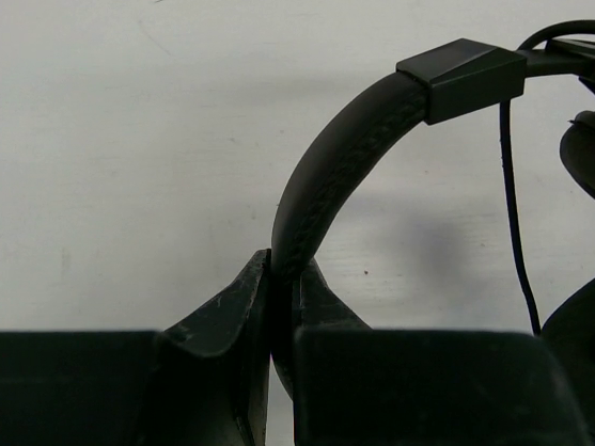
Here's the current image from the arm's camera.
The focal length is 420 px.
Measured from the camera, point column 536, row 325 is 28 cm away.
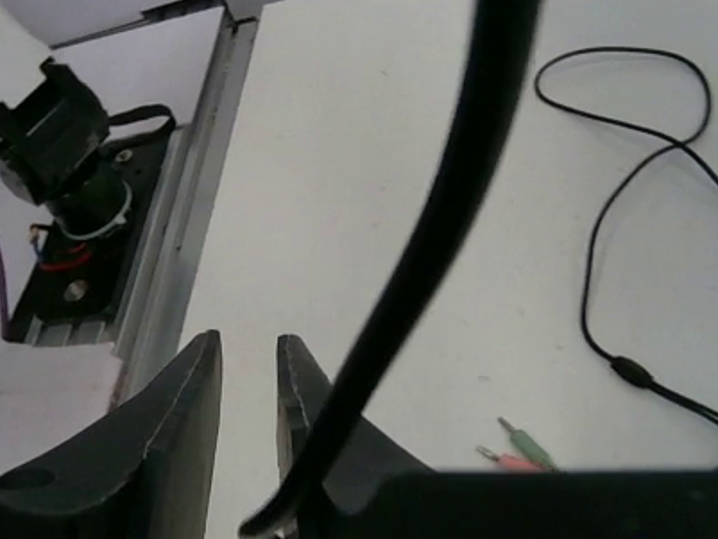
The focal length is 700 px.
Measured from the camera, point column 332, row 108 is 59 cm away.
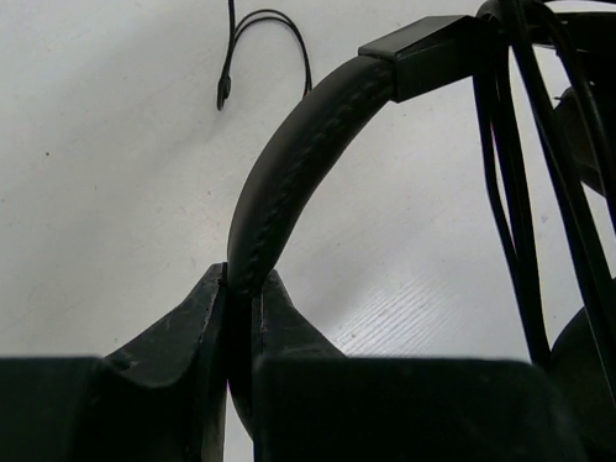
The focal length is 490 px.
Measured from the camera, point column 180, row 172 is 38 cm away.
